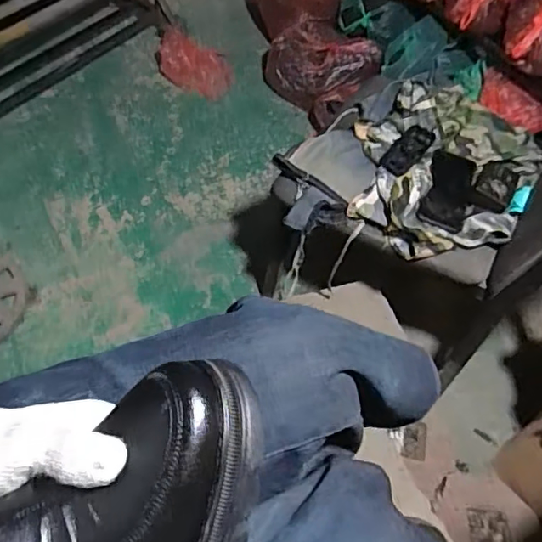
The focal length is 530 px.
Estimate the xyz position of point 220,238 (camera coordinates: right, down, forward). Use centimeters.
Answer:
(-15.2, -10.0, 144.8)

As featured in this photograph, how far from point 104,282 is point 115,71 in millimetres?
827

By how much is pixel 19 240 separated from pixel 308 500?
1.209 m

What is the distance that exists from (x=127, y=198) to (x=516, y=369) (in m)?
1.118

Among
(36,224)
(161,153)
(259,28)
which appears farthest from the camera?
(259,28)

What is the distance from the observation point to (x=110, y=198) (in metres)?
1.498

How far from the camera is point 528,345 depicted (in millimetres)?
1449

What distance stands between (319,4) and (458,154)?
3.769 ft

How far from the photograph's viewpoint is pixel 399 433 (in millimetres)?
1224

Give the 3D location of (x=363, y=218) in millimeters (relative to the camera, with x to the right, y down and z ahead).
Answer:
(155, -102, 987)

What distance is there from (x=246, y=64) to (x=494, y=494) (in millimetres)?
1440

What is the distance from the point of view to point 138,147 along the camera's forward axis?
5.216 feet

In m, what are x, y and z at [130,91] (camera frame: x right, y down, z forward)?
(-0.484, -0.614, 1.704)

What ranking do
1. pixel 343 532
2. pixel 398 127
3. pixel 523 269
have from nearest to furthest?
1. pixel 343 532
2. pixel 523 269
3. pixel 398 127

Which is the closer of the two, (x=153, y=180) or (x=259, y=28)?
(x=153, y=180)

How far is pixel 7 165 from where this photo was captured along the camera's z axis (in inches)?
59.42

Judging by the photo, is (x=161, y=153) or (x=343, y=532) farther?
(x=161, y=153)

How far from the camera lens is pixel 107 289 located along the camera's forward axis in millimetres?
1380

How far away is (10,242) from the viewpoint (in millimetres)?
1349

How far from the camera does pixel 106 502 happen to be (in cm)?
27.8

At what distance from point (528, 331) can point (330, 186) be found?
0.767 meters

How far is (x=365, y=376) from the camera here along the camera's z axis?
0.455 metres

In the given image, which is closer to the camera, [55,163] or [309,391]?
[309,391]
